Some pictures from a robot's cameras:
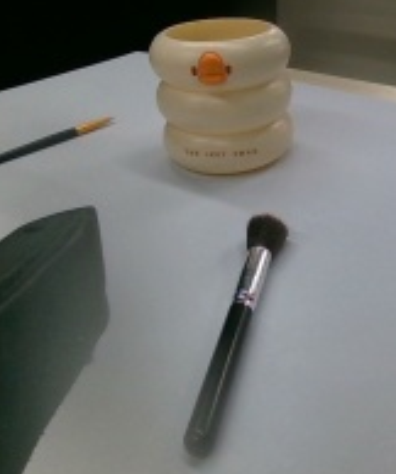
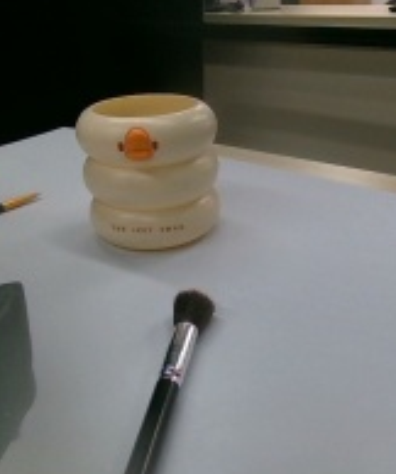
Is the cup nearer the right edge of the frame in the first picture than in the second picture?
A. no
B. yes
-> B.
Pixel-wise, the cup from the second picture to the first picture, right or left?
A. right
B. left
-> A.
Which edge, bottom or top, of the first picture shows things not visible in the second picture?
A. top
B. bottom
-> B.
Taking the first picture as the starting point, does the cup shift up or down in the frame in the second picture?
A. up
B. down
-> B.
